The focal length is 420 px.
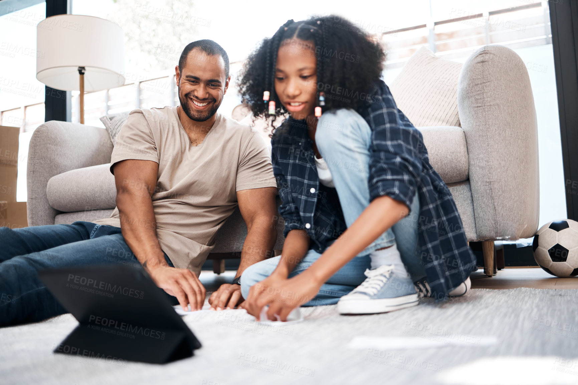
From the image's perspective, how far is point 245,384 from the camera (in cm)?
46

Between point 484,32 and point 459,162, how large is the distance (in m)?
1.38

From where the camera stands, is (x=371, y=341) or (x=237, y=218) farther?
(x=237, y=218)

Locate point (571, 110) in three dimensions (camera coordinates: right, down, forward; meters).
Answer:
(1.37, -0.40, 2.03)

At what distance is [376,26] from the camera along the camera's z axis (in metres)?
2.45

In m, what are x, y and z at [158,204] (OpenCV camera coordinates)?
(-0.37, 0.03, 1.19)

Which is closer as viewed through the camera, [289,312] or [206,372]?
[206,372]

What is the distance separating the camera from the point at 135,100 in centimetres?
314

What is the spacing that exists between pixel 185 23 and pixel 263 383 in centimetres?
291

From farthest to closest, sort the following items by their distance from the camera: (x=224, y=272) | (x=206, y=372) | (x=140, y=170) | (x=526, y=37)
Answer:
(x=224, y=272)
(x=526, y=37)
(x=140, y=170)
(x=206, y=372)

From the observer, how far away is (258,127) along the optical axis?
2.07 meters

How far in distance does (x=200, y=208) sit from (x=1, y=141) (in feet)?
5.63

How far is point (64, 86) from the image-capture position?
8.87ft

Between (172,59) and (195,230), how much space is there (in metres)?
2.13

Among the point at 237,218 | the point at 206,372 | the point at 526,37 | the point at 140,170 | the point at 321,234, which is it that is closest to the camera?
the point at 206,372

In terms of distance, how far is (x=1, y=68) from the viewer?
11.4 feet

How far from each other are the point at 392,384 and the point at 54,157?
1815 millimetres

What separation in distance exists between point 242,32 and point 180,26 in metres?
0.47

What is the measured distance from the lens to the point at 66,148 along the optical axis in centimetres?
187

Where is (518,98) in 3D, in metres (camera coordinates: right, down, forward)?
(0.70, -0.28, 1.27)

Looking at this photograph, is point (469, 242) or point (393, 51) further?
point (393, 51)

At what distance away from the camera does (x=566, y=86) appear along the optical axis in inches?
80.6

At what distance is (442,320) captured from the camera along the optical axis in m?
0.76
